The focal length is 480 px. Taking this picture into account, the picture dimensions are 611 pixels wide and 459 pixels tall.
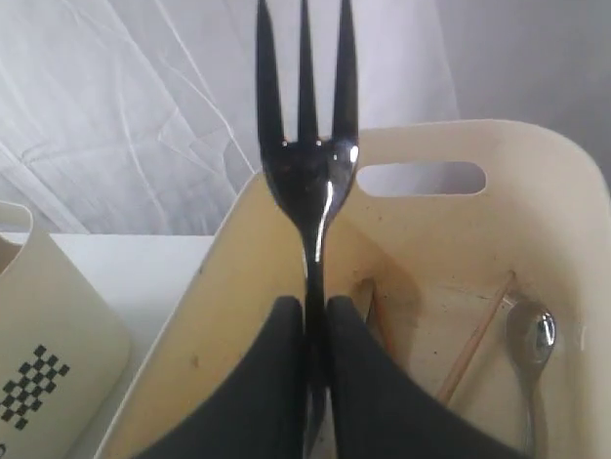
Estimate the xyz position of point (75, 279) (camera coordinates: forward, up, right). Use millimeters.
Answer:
(360, -37, -170)

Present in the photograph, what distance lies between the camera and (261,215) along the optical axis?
28.8cm

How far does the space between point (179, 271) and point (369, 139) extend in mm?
244

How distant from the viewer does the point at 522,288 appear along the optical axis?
331 millimetres

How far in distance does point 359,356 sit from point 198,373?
16.3 cm

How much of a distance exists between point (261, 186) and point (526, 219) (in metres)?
0.156

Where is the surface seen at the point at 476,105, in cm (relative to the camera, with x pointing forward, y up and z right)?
(37.5, 9.7, 13.4)

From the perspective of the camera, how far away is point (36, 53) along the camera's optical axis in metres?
0.475

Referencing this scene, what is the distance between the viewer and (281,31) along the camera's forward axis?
1.275 ft

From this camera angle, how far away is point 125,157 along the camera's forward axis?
557 millimetres

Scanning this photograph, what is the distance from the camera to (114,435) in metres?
0.191

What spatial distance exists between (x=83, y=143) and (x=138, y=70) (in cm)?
15.0

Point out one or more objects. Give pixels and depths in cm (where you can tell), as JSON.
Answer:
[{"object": "fork", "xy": [307, 181]}, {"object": "steel spoon", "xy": [532, 336], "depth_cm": 31.1}]

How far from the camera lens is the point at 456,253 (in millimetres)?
346

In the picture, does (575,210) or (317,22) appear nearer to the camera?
(575,210)

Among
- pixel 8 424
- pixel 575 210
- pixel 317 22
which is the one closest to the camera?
pixel 575 210

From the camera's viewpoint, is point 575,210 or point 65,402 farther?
point 65,402

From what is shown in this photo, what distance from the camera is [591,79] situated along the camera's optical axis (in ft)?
1.092
